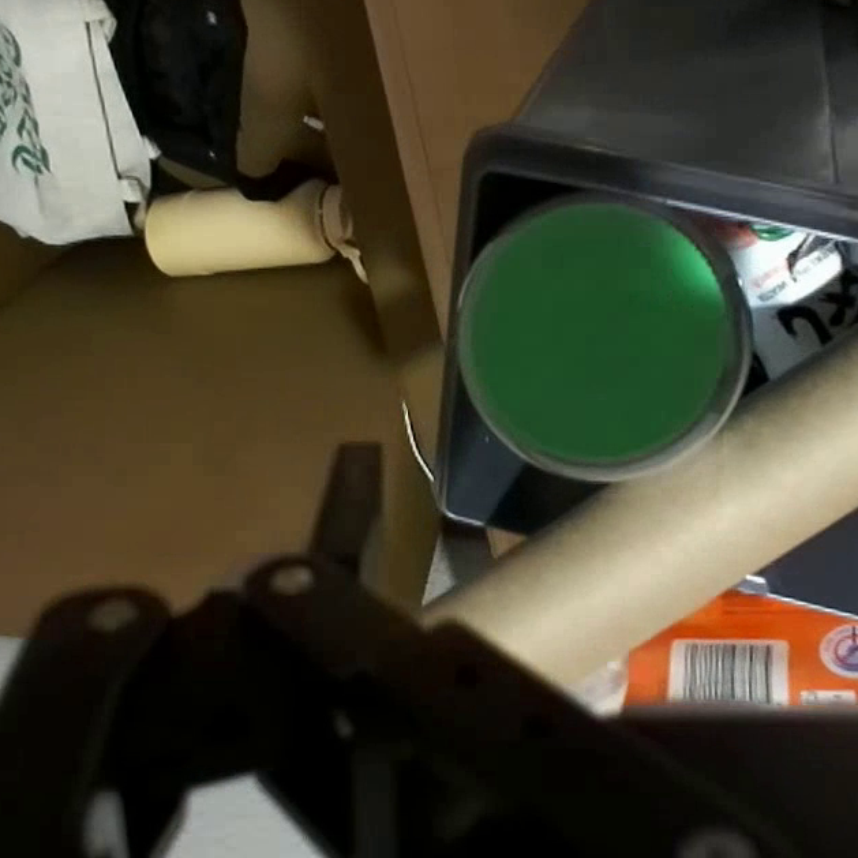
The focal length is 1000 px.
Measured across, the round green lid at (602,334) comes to 7 centimetres.
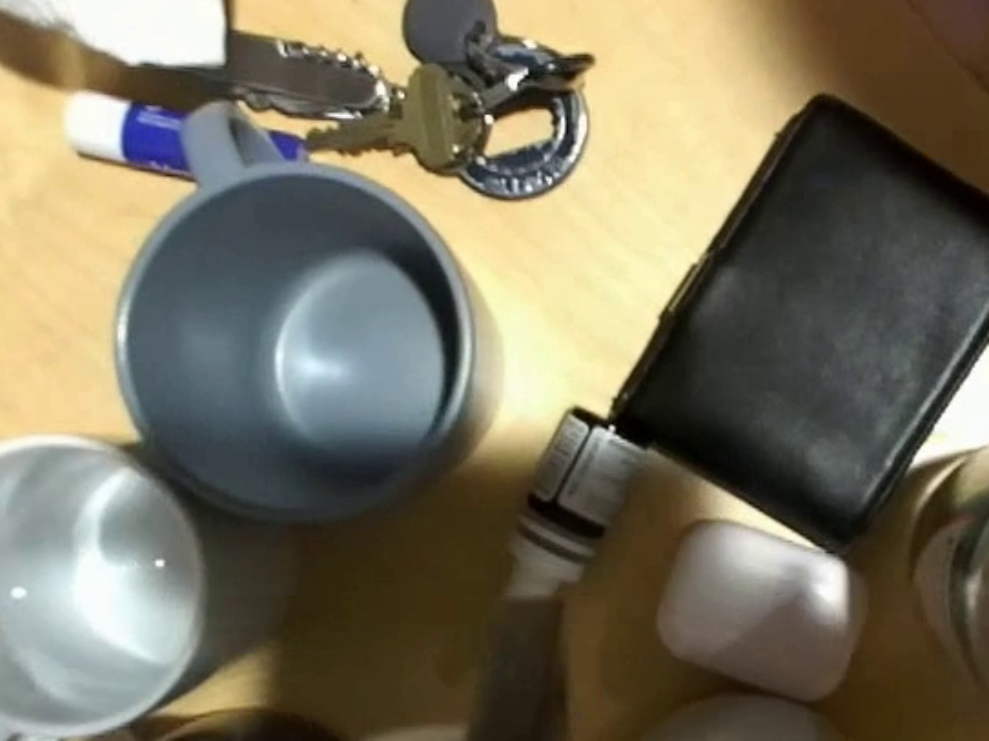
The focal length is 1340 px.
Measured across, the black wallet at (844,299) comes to 8 centimetres.
